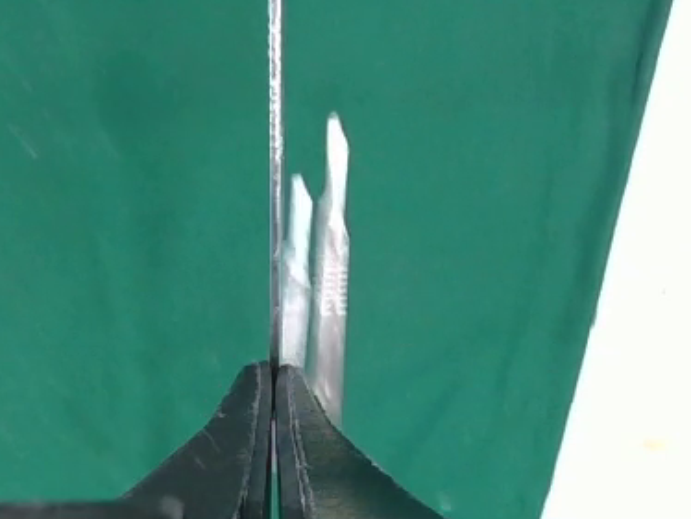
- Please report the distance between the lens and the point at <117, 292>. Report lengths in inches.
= 9.6
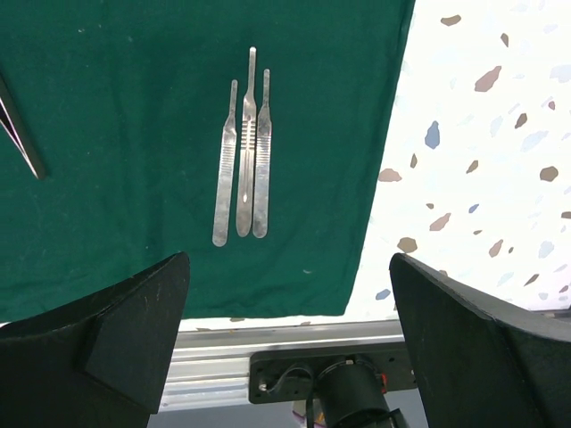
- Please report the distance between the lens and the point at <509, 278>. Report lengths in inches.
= 14.1
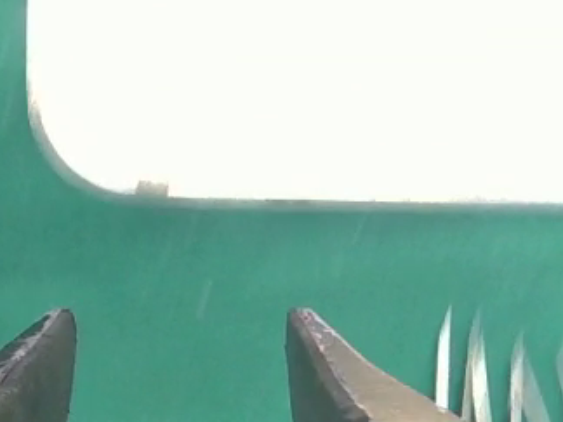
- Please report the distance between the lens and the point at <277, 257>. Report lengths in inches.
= 9.3
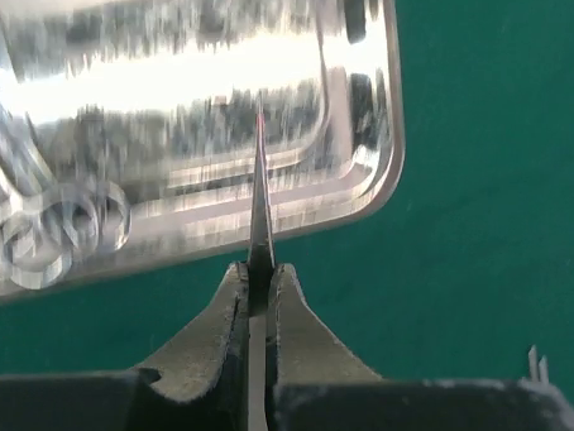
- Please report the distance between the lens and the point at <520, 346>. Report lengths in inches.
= 13.4
